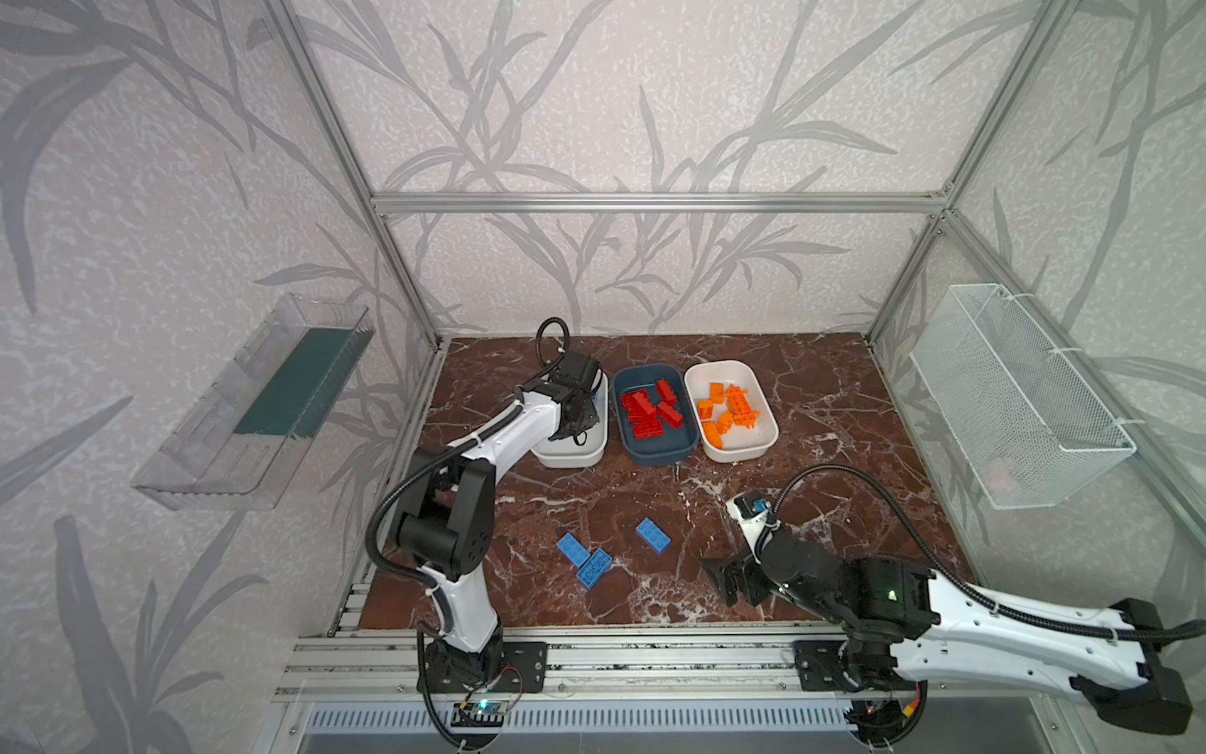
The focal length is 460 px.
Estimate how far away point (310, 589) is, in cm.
81.6
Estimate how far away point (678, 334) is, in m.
1.239
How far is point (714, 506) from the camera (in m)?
0.932
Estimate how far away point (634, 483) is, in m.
0.963
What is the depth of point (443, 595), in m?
0.547
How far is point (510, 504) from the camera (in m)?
0.934
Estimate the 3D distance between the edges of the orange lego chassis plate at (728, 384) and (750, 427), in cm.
11.3
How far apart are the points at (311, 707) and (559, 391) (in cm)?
63.0
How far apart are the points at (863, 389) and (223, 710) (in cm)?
130.9
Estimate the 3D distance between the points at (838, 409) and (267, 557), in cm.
113.5
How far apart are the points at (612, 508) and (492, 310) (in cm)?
61.1
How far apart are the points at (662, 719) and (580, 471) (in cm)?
45.1
